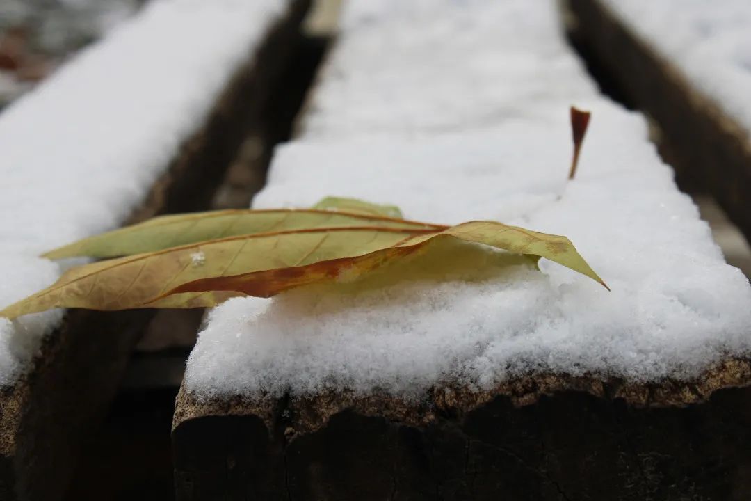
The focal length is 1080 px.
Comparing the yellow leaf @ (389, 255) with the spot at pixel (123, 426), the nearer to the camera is the yellow leaf @ (389, 255).
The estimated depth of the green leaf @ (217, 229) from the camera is 209 mm.
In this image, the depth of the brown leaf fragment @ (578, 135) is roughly 228 mm.
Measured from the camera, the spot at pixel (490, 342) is 185 mm away.
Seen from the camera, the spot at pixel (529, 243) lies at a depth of 188 mm.
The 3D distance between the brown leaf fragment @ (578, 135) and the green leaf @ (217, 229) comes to 78 mm.
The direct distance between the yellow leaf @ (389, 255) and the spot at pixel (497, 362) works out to 28 mm.
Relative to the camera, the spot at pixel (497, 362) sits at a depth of 183 mm.
